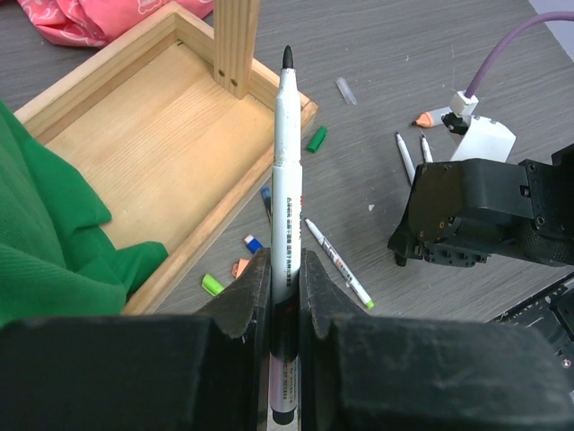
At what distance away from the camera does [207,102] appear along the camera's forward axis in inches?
17.95

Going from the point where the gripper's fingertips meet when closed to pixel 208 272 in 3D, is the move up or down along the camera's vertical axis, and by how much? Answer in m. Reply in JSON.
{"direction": "down", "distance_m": 0.045}

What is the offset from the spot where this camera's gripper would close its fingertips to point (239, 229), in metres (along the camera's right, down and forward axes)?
(-0.055, -0.002, 0.267)

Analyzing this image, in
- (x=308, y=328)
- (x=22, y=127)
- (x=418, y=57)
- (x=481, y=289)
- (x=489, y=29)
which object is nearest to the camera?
(x=308, y=328)

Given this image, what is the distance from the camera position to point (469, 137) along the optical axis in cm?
33.5

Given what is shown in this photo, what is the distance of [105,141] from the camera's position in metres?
0.414

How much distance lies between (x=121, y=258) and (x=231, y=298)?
0.957 feet

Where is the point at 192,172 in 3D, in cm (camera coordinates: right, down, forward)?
(-11.4, -5.3, 42.2)

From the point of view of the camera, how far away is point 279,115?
107 millimetres

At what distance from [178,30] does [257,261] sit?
1.452ft

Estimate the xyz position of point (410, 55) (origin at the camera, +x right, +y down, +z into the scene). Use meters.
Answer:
(0.198, -0.260, 0.562)

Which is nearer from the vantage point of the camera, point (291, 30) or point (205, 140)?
point (205, 140)

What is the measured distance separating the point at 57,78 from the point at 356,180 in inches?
15.72

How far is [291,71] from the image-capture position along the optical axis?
10.6 centimetres

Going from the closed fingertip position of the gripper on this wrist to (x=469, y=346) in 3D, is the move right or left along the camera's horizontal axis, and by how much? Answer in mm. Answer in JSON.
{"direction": "right", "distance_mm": 19}

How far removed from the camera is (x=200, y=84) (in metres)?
0.463

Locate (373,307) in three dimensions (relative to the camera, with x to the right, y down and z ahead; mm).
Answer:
(102, 108, 418)

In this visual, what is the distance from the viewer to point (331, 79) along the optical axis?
0.515m

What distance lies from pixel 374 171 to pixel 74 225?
36.2 centimetres

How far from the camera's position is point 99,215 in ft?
1.201

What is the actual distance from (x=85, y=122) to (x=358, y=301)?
38.8cm

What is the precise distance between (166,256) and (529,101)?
0.619 meters

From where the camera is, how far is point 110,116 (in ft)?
1.394

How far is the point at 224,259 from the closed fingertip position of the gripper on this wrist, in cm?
26.4

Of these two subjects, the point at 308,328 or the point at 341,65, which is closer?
the point at 308,328

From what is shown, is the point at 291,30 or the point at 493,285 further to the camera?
the point at 291,30

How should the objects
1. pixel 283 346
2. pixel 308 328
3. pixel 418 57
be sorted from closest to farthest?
pixel 308 328 < pixel 283 346 < pixel 418 57
